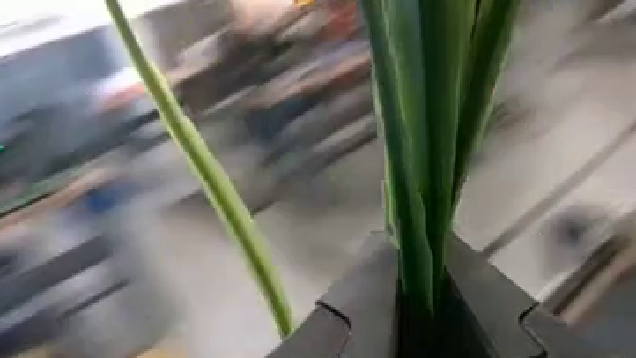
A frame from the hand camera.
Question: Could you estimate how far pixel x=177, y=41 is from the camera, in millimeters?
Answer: roughly 3704 mm

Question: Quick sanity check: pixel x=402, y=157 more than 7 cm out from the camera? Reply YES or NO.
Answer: YES

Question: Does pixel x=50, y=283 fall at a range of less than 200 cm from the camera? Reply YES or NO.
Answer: NO

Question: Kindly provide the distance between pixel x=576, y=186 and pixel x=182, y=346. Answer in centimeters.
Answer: roughly 216.7 cm

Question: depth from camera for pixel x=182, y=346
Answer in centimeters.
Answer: roughly 287.1 cm

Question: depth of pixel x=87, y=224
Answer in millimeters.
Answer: roughly 3524 mm

